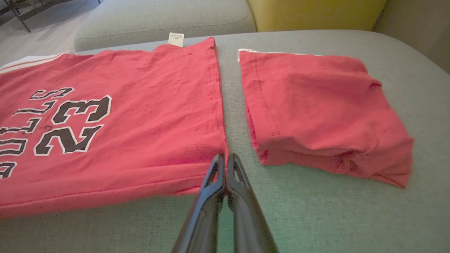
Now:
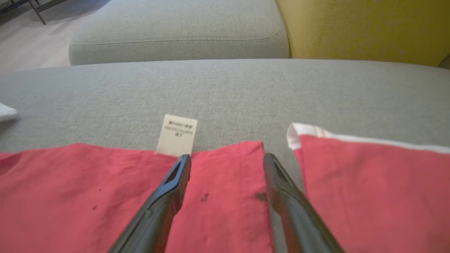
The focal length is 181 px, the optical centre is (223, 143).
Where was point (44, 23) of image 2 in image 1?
[29, 31]
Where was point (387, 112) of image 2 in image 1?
[305, 52]
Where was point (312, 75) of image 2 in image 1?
[262, 38]
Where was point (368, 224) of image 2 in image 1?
[265, 74]
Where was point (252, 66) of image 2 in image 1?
[222, 37]
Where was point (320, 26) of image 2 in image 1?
[274, 9]
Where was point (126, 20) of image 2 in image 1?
[122, 16]
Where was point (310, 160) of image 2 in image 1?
[243, 58]
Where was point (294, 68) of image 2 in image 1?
[251, 35]
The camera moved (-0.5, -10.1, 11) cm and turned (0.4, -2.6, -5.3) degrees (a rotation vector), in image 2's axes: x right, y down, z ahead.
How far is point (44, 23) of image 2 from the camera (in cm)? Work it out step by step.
Match in image 1: (29, 31)
Lens distortion: too large to triangulate
Depth ~ 144.8 cm
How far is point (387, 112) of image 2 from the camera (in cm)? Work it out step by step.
Match in image 1: (305, 52)
Lens distortion: small
Without the rotation = (305, 52) rotated by (-0.4, 2.6, 5.3) degrees = (323, 60)
Shift in x = 323 - 387 = -64 px
Pixels from centre = 323 - 223 = 100 px
Depth = (focal length * move right - pixels from centre * move ahead) / shift = (181 * (-0.5) - 100 * 11) / (-64) = (-90.5 - 1100) / (-64) = -1190.5 / (-64) = 18.6 cm
